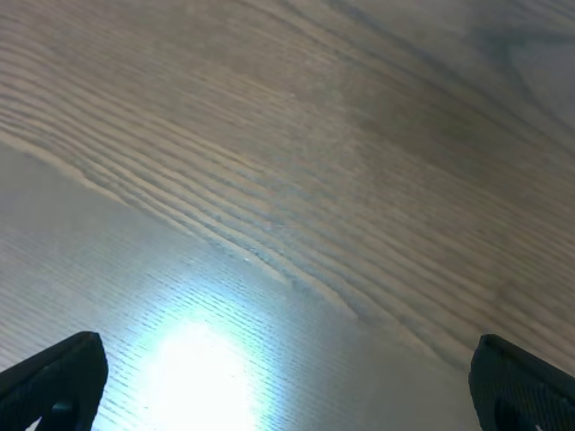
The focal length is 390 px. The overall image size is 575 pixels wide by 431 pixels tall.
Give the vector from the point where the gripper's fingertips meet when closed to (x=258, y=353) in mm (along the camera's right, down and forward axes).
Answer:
(-23, 82, 230)

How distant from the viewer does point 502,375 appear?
0.268ft

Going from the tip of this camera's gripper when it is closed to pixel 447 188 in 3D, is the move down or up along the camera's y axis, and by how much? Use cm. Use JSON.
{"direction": "up", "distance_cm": 5.6}

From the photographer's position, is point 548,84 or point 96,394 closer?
point 96,394

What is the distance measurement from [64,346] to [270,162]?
25.8 centimetres

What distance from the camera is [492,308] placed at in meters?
0.316

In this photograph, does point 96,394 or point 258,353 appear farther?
point 258,353

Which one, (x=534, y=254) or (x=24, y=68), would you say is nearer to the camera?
(x=534, y=254)

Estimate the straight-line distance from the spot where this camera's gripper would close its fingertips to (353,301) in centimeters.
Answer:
23.6

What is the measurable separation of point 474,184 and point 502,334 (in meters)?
0.124

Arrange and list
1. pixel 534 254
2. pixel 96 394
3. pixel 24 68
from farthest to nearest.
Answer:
pixel 24 68 > pixel 534 254 > pixel 96 394

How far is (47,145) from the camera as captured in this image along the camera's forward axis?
0.338 meters

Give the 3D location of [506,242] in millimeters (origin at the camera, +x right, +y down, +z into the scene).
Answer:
(178, 22, 317)

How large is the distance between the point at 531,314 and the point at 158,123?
34.8cm

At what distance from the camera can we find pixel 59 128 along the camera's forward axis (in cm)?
33.8

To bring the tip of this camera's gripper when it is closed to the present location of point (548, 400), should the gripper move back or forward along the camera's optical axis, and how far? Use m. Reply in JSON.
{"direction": "back", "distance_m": 0.027}

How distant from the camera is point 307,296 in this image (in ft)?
1.062

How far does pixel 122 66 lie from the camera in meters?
0.336

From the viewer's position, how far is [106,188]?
335 mm

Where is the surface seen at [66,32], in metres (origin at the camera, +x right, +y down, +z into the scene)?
(-0.196, -0.162, 0.339)

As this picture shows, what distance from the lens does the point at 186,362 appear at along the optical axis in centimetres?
32.8

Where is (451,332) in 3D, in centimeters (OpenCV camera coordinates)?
(13.3, 9.5, 31.7)

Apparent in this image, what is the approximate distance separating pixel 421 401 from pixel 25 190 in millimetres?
383

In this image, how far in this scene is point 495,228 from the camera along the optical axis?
31.7cm

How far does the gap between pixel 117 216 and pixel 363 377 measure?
0.248 m

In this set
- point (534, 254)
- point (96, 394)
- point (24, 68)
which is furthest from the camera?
point (24, 68)

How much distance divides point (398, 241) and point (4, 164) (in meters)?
0.349
